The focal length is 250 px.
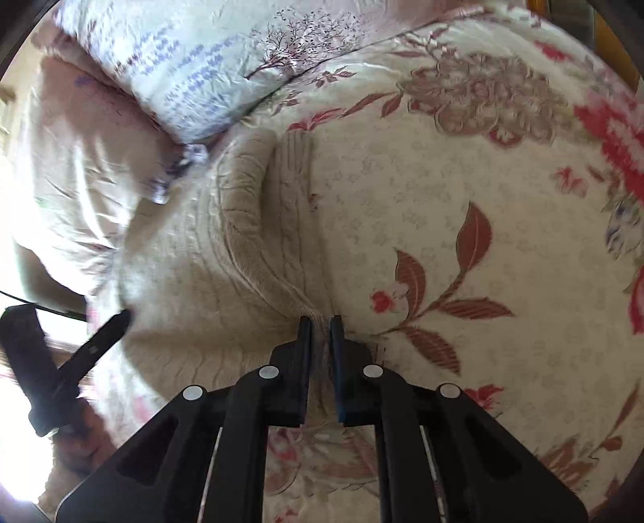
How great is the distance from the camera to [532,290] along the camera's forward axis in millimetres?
92

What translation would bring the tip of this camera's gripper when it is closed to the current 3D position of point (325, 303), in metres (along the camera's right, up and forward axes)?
(0.001, 0.015, 0.009)

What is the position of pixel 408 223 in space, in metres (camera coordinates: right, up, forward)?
(0.049, 0.024, 0.135)

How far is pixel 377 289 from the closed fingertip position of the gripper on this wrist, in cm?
3.8

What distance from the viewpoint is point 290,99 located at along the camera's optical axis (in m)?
0.222

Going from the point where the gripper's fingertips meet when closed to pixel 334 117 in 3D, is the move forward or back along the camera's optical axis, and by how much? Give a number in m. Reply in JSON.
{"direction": "forward", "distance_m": 0.057}

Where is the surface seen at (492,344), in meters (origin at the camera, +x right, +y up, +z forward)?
(0.084, -0.039, 0.097)

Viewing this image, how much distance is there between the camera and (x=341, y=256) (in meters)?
0.146

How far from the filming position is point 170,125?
227 mm

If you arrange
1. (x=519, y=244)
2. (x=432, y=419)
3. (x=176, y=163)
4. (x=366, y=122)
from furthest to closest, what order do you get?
(x=176, y=163) → (x=366, y=122) → (x=519, y=244) → (x=432, y=419)

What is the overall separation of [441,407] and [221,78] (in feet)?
0.996

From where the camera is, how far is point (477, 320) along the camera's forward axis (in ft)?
0.343

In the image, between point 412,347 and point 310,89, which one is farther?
point 310,89

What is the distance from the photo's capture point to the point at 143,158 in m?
0.235

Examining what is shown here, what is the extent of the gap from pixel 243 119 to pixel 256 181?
152mm

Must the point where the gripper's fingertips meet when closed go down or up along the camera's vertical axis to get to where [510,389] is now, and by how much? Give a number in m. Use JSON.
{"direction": "down", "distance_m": 0.025}

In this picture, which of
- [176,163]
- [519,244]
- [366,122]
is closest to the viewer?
[519,244]

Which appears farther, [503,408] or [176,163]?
[176,163]

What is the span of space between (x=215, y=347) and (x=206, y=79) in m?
0.254

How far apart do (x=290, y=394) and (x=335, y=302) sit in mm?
74

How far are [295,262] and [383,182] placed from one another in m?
0.075

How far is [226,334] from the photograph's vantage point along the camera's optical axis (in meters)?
0.131

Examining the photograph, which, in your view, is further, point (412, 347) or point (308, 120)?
point (308, 120)

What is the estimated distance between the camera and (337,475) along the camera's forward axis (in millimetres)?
111

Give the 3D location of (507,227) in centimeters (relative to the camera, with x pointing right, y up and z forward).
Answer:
(10.1, 2.1, 10.7)

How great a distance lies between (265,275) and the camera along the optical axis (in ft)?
0.423

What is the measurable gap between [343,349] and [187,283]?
0.108 m
